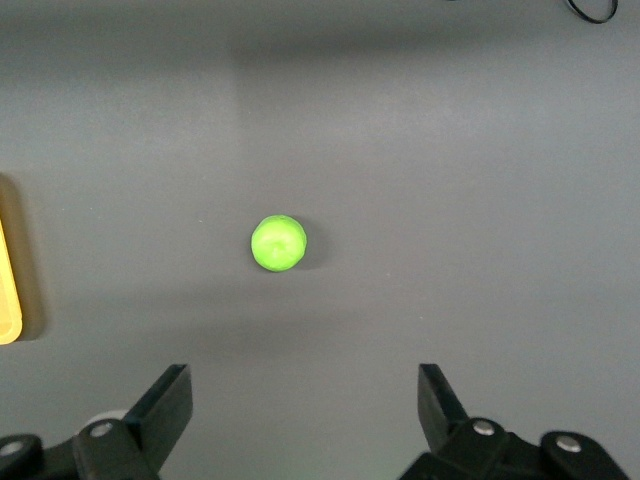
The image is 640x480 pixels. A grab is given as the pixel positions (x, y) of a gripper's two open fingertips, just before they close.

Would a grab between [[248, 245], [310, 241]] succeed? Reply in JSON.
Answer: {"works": true}

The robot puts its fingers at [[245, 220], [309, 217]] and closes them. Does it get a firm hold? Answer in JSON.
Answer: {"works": false, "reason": "slips"}

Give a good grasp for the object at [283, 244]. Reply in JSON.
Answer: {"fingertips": [[251, 225], [306, 259]]}

